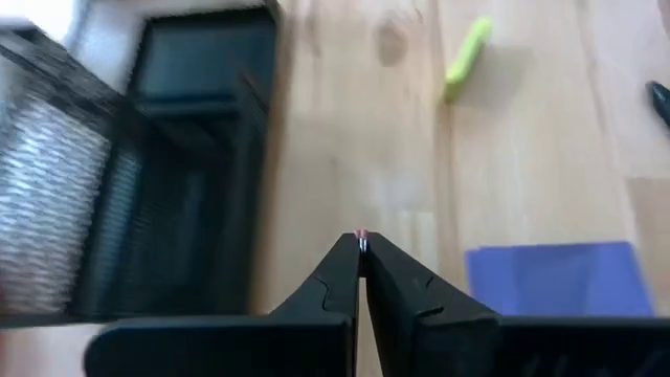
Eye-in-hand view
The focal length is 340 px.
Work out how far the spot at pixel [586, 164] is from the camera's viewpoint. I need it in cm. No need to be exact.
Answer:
17 cm
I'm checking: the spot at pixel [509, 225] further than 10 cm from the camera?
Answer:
Yes
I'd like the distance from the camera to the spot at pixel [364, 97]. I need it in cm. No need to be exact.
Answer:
21 cm
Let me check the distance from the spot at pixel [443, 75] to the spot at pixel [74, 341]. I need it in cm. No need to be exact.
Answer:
26 cm
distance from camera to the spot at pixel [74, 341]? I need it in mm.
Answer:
182 mm
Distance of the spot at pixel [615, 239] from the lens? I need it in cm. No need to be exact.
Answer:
16 cm
